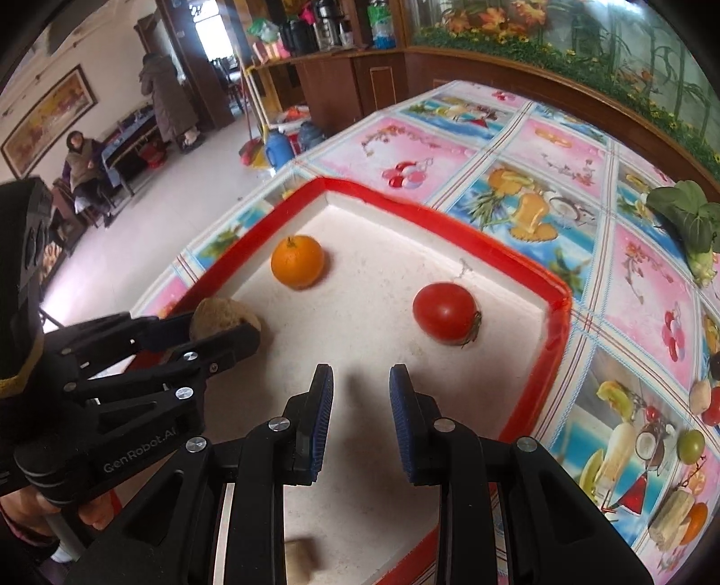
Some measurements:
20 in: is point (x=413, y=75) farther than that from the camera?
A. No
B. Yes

B. Yes

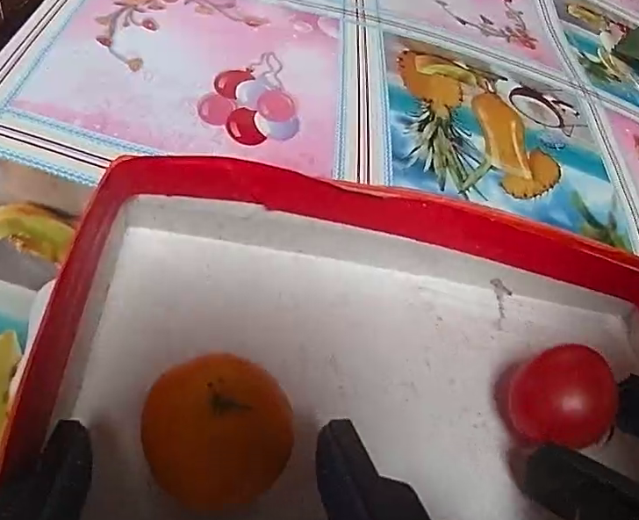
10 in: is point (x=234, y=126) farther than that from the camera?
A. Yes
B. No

B. No

